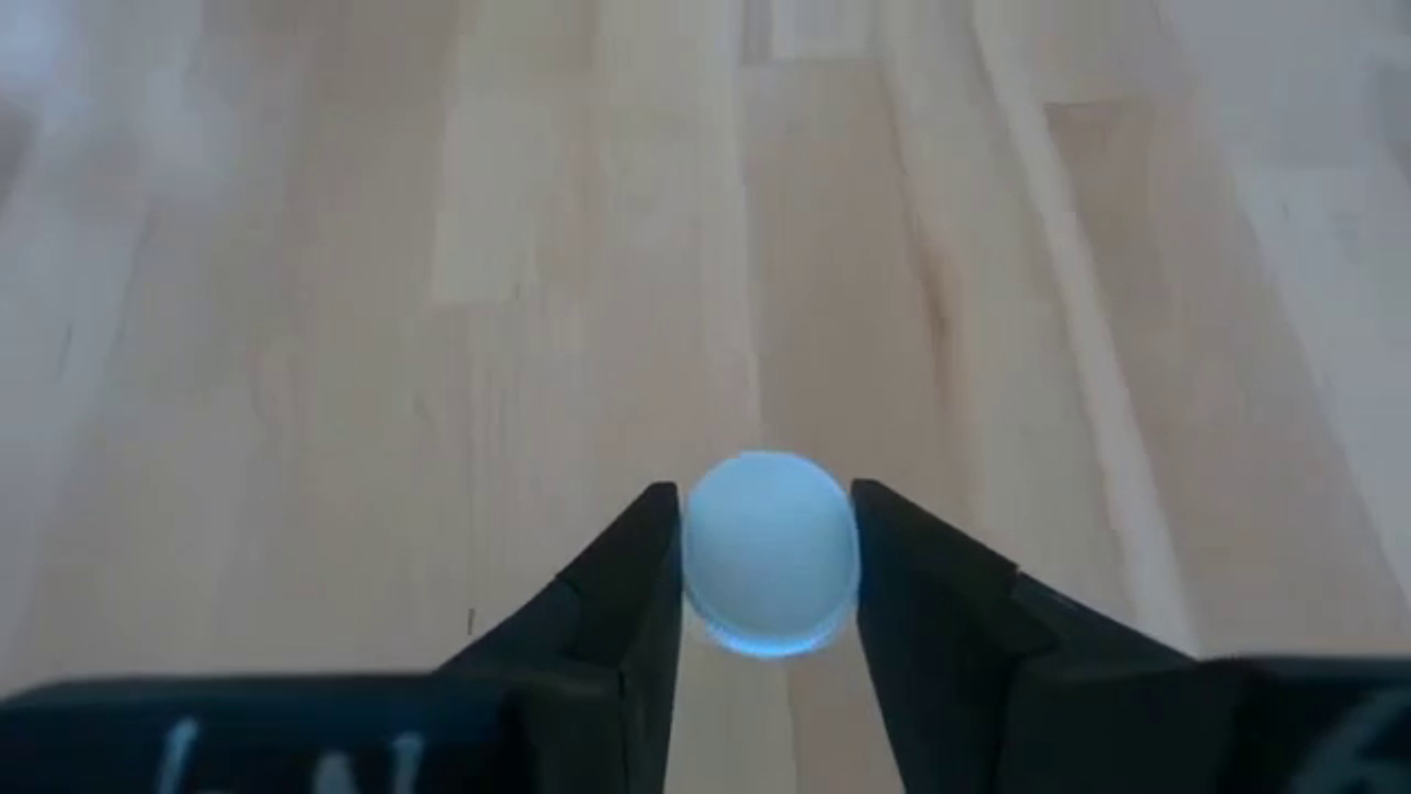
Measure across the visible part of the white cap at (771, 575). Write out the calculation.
Real size ≈ 2.8 cm
Opposite edges: (771, 453), (771, 656)
Size in the image = 656 − 453 = 203 px
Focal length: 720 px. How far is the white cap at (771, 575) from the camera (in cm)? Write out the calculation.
Distance = focal length × real size / size in the image = 720 × 2.8 / 203 = 9.9 cm
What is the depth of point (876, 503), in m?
0.10
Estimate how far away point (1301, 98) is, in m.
0.21
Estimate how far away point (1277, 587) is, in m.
0.16
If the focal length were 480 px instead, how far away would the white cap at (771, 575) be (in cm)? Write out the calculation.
Distance = focal length × real size / size in the image = 480 × 2.8 / 203 = 6.6 cm
